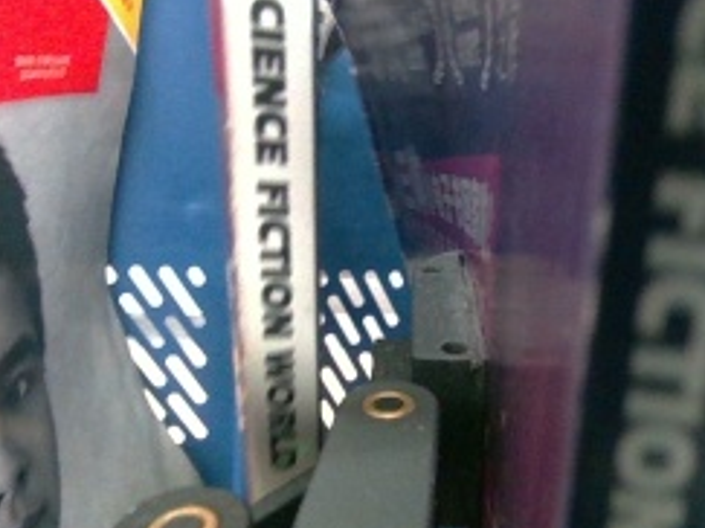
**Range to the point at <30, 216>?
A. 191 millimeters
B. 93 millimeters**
A. 191 millimeters

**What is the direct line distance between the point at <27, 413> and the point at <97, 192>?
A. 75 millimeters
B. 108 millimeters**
A. 75 millimeters

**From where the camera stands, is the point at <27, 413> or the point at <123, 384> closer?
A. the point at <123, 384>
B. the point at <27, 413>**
B. the point at <27, 413>

